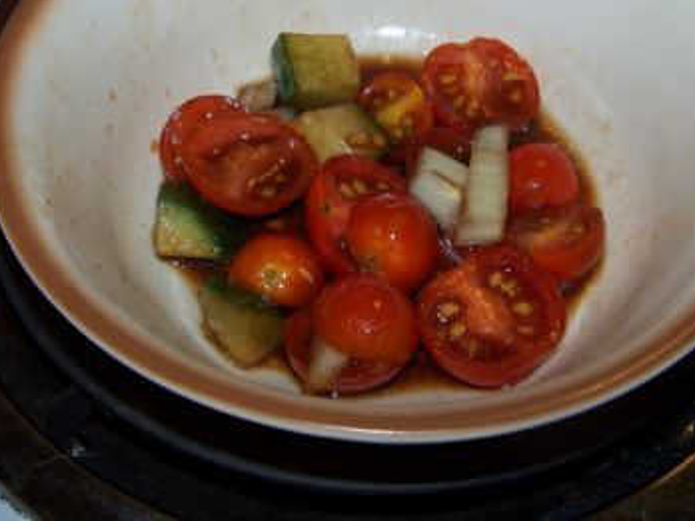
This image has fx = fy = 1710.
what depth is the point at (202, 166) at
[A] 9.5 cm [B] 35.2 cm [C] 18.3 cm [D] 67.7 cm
B
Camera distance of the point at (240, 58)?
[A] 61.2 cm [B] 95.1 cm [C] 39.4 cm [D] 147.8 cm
C
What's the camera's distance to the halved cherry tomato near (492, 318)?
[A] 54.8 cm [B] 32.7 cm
B
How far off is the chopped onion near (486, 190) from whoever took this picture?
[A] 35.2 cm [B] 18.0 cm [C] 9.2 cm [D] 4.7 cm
A
